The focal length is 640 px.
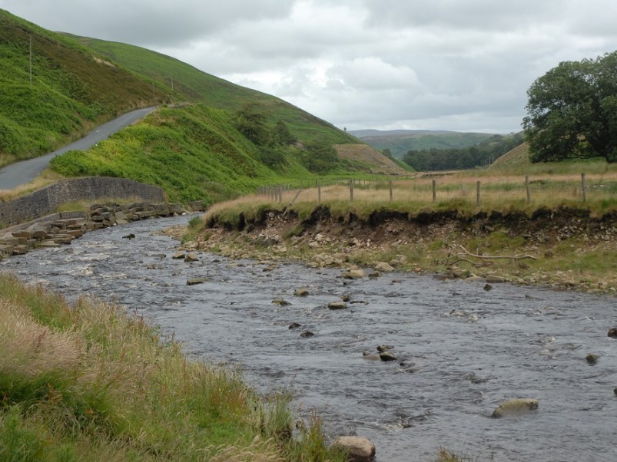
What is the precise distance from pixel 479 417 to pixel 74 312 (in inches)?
329

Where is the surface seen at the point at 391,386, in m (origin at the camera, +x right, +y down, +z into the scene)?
(1.44, 2.71, 11.20)

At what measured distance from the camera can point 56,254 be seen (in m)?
33.4

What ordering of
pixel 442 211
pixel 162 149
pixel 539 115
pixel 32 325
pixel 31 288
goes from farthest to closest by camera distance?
1. pixel 162 149
2. pixel 539 115
3. pixel 442 211
4. pixel 31 288
5. pixel 32 325

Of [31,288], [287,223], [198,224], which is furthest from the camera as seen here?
[198,224]

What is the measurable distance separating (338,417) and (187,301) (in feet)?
36.0

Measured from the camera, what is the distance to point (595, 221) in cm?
2389

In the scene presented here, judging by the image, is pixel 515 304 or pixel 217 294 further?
pixel 217 294

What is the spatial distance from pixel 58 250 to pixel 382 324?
24.7 m

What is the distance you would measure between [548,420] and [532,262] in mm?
14445

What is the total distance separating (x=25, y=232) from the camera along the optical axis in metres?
36.5

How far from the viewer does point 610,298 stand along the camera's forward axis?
712 inches

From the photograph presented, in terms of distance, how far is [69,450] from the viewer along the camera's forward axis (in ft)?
20.0

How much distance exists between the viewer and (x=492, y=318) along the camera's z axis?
1615cm

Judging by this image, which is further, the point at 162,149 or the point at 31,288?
the point at 162,149

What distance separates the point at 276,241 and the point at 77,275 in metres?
11.0

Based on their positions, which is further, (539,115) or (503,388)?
(539,115)

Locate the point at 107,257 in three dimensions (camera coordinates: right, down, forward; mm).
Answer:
(-9810, 1297, 31533)

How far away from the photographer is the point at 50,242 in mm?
37933

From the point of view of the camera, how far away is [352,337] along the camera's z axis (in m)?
14.8

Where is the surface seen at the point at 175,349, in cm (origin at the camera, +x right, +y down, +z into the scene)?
(-248, 222, 1203)

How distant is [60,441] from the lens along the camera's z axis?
6.52 m

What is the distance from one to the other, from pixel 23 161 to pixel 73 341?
179 ft
